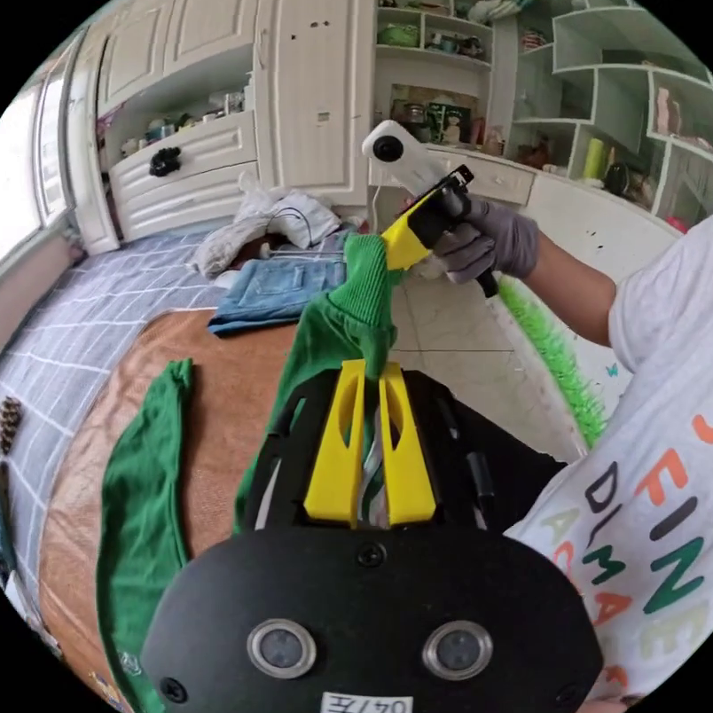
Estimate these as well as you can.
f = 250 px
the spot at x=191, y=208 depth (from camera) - 1716 mm
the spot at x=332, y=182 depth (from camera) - 1671 mm
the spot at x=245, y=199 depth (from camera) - 1655 mm
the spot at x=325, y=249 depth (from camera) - 1443 mm
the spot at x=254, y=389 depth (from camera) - 738 mm
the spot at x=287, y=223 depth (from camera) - 1502 mm
